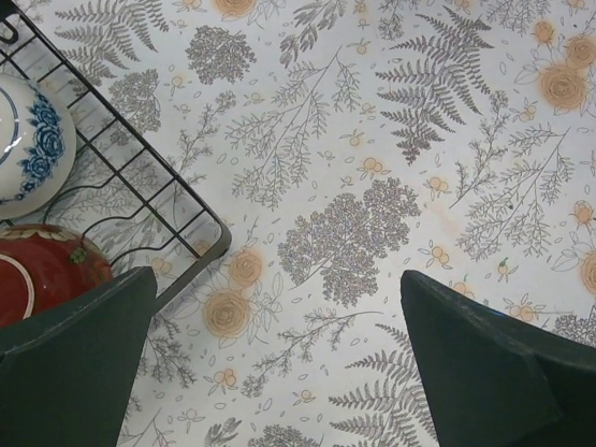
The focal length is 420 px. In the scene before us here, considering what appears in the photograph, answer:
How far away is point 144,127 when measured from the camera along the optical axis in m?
0.37

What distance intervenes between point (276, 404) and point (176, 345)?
95 mm

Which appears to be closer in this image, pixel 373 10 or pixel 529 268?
pixel 529 268

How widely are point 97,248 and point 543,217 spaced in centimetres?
37.8

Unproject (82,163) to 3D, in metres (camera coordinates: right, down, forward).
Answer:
(-0.187, -0.052, 0.356)

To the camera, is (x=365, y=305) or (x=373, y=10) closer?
(x=365, y=305)

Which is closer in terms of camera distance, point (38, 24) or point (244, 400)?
point (244, 400)

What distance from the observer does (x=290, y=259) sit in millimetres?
358

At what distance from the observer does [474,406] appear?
0.10m

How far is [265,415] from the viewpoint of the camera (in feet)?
1.11

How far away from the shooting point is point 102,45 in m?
0.38

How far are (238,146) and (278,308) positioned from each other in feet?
0.47

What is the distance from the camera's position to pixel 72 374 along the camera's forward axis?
3.56 inches

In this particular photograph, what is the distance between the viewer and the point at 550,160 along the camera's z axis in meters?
0.38

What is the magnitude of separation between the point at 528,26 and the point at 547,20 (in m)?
0.02

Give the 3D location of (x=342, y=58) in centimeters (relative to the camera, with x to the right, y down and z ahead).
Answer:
(4.0, -15.0, 38.7)

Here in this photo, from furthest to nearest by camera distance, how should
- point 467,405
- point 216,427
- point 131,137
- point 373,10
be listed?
1. point 373,10
2. point 131,137
3. point 216,427
4. point 467,405

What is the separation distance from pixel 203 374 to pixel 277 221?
14.0 cm

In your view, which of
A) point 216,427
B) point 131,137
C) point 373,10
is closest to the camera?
point 216,427

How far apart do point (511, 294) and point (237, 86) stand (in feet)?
0.98

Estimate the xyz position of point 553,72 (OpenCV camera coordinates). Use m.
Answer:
(0.236, -0.140, 0.397)

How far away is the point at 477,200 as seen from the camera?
0.38 meters

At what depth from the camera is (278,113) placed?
1.232 ft
